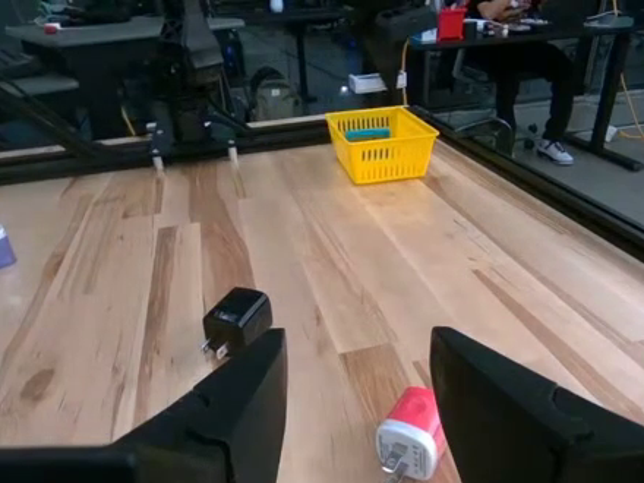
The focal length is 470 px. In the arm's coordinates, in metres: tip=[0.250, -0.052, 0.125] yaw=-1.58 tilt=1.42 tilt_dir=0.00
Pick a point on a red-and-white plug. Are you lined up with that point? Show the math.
Red-and-white plug: at (409, 438)
Going straight down, the gripper lands: below the picture
Gap right in the picture ~ 0.023 m
Gap up in the picture ~ 0.067 m
Picture right, in the arm's axes = (cos(yaw), sin(yaw)) = (cos(-1.58), sin(-1.58)) = (-0.009, -1.000)
Picture up, in the arm's axes = (-sin(yaw), cos(yaw)) = (1.000, -0.009)
Move = gap right * picture right + gap up * picture up = 0.023 * (-0.009, -1.000) + 0.067 * (1.000, -0.009) = (0.067, -0.024) m
Target = tip + move = (0.250, -0.052) + (0.067, -0.024) = (0.317, -0.076) m
Length of the move = sqrt(0.067**2 + (-0.024)**2) = 0.071 m
Lined up (within 0.02 m)? 0.071 >= 0.02, so no
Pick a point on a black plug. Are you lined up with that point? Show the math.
Black plug: at (236, 321)
Going straight down, the gripper lands: below the picture
Gap right in the picture ~ -0.074 m
Gap up in the picture ~ 0.166 m
Picture right, in the arm's axes = (cos(yaw), sin(yaw)) = (cos(-1.58), sin(-1.58)) = (-0.009, -1.000)
Picture up, in the arm's axes = (-sin(yaw), cos(yaw)) = (1.000, -0.009)
Move = gap right * picture right + gap up * picture up = -0.074 * (-0.009, -1.000) + 0.166 * (1.000, -0.009) = (0.167, 0.073) m
Target = tip + move = (0.250, -0.052) + (0.167, 0.073) = (0.417, 0.021) m
Length of the move = sqrt(0.167**2 + 0.073**2) = 0.182 m
Lined up (within 0.02 m)? 0.182 >= 0.02, so no
